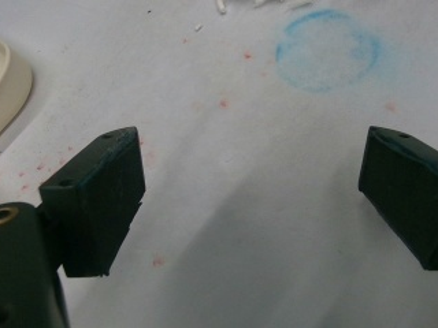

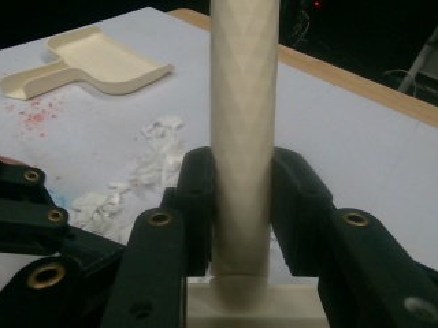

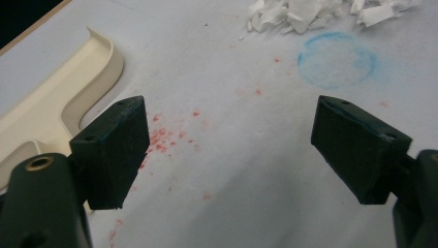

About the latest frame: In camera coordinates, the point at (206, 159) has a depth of 5.5 inches.
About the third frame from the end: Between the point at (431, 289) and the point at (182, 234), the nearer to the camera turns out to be the point at (431, 289).
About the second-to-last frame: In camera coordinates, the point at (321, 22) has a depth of 69.2 inches.
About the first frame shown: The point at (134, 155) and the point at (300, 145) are 2.5 inches apart.
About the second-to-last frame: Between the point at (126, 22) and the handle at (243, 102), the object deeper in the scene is the point at (126, 22).
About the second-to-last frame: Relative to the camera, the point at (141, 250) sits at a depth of 2.4 inches.
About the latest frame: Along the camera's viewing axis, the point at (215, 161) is 5.4 inches out.
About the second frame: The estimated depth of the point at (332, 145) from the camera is 13.2 inches.
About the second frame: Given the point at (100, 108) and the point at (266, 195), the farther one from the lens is the point at (100, 108).
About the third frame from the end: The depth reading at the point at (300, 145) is 4.7 inches.
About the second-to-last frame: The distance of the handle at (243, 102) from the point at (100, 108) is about 11.8 inches.
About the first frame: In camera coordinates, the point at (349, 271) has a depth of 3.8 inches.
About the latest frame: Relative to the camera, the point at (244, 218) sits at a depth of 4.5 inches.
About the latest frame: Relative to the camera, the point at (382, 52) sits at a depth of 5.4 inches.
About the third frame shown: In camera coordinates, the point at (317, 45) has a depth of 6.1 inches.
